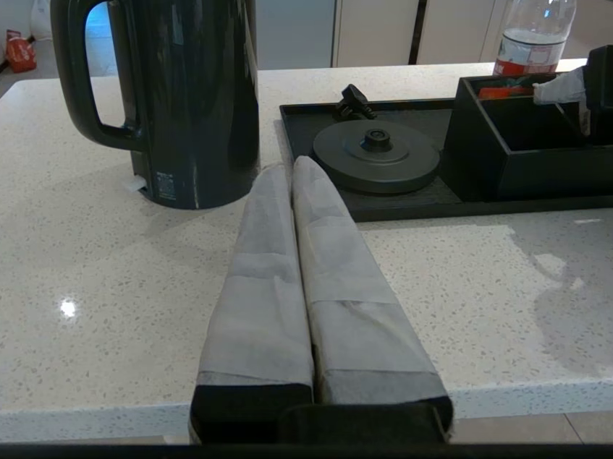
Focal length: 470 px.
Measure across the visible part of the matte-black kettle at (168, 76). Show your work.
True size ≈ 17.3 cm
Edges: (60, 80), (256, 74)
Apparent size = √((256 - 60)² + (80 - 74)²) = 196 px
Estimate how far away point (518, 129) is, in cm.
50.5
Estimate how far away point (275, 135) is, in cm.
60.7
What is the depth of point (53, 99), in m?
0.714
